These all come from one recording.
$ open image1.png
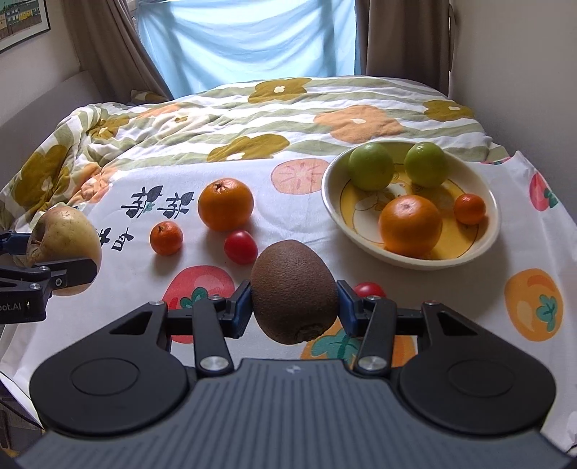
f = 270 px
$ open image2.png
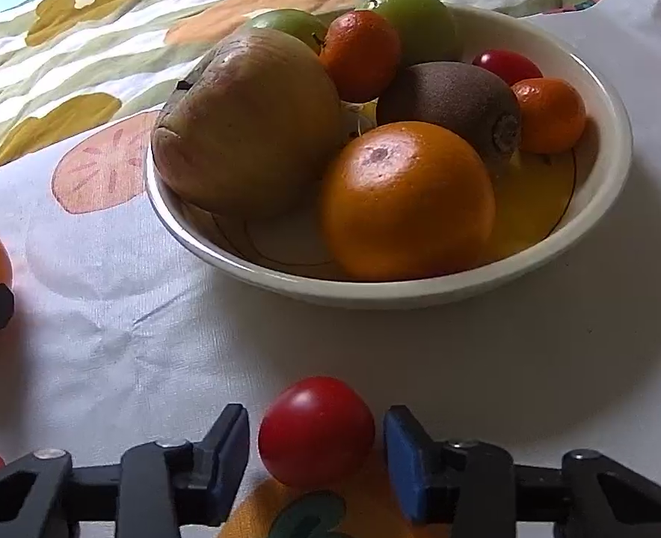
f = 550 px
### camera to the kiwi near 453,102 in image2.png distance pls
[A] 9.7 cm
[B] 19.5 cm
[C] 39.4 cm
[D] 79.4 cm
B

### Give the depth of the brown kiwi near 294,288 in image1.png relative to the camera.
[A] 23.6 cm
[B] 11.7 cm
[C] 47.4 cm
B

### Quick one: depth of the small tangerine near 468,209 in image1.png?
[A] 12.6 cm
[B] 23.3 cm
B

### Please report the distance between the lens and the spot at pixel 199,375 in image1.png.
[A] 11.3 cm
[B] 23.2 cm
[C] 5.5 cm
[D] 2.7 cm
C

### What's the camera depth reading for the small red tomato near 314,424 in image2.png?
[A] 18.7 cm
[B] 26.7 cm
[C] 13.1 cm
C

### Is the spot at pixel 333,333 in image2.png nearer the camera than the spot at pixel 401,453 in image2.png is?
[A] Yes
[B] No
B

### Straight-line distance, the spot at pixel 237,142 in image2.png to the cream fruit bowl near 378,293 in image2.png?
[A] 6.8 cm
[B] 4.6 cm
A

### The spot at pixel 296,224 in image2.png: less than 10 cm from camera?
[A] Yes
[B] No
B

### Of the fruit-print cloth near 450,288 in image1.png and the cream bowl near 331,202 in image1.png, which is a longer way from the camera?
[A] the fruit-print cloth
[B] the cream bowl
B

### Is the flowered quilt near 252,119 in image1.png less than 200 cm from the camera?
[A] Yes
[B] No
A

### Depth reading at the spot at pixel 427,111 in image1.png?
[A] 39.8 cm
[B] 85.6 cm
B

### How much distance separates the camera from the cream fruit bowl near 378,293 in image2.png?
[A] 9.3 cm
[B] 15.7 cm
B

